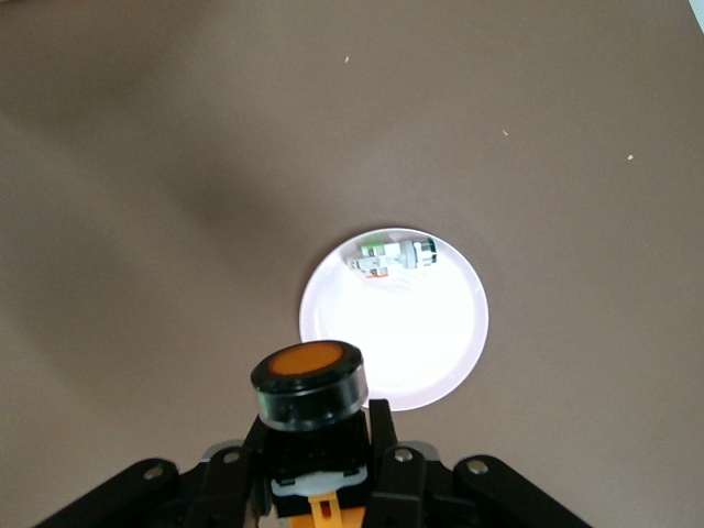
> depth from camera for the spot at (461,402)
A rough figure will do.
446 millimeters.
> In terms of distance to the camera, which is greater: the spot at (516,337) or the switch @ (309,387)?
The spot at (516,337).
> Camera distance of the spot at (550,408)? A rough figure will do.
451 millimeters.
> what depth is the spot at (76,61) at
A rough figure will do.
388 millimeters.
> how far away is the pink plate @ (441,353) from the spot at (609,224)
A rough figure will do.
213 millimeters.
> Let me know whether the pink plate @ (441,353) is farther from the camera than 900 millimeters. Return a boolean.
False
> How far is the spot at (550,408) from the switch @ (309,387)? A rough figure will do.
417 millimeters.
> Along the viewing direction, how far away is the spot at (609,224)? A rough figure will do.
424 millimeters.
